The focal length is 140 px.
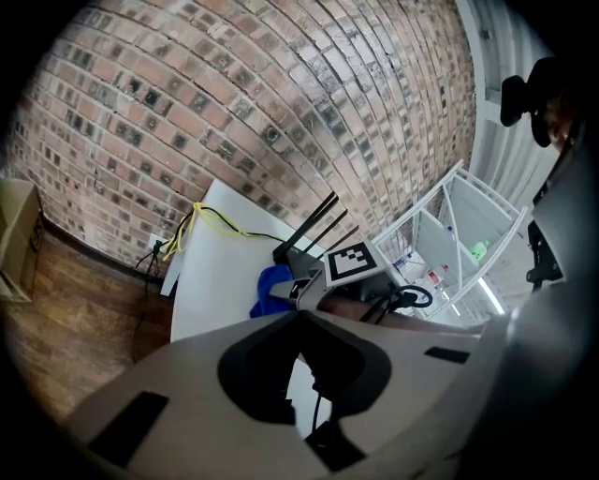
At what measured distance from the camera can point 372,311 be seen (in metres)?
0.126

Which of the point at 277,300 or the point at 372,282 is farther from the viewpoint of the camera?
the point at 277,300

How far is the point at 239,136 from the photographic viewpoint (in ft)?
1.131

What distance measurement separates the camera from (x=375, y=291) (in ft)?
0.488

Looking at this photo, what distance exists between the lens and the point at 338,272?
0.152 metres

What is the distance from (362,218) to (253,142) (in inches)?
27.08

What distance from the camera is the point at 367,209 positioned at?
29.21 inches

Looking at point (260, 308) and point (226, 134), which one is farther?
point (226, 134)

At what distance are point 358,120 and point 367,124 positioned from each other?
0.044 m

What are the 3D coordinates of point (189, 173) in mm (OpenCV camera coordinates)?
(-348, -200, 362)

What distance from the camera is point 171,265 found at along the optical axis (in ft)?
1.734

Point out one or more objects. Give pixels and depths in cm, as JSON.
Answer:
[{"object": "cloth", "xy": [266, 305], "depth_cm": 22.1}]

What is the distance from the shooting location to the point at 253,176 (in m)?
0.446

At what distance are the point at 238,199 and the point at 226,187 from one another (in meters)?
0.059

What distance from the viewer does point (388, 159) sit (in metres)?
0.549

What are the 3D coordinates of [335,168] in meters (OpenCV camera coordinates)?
(0.147, -0.271, 0.516)

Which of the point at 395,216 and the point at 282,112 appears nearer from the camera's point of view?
the point at 282,112

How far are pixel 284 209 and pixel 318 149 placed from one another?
26.9cm
